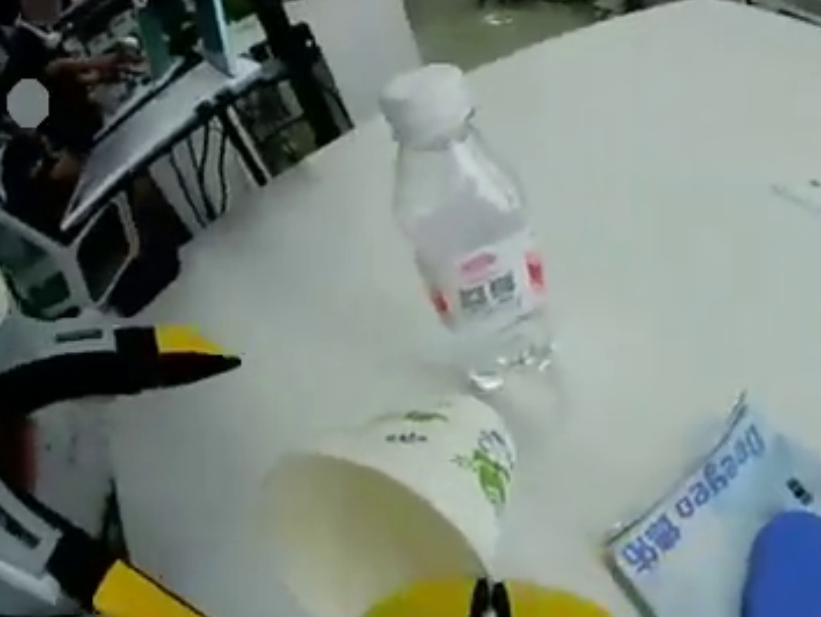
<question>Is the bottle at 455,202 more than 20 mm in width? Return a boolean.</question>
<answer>True</answer>
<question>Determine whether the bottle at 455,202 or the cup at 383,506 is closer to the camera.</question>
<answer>The cup.</answer>
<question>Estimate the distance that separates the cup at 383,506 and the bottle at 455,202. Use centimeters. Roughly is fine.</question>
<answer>12 cm.</answer>
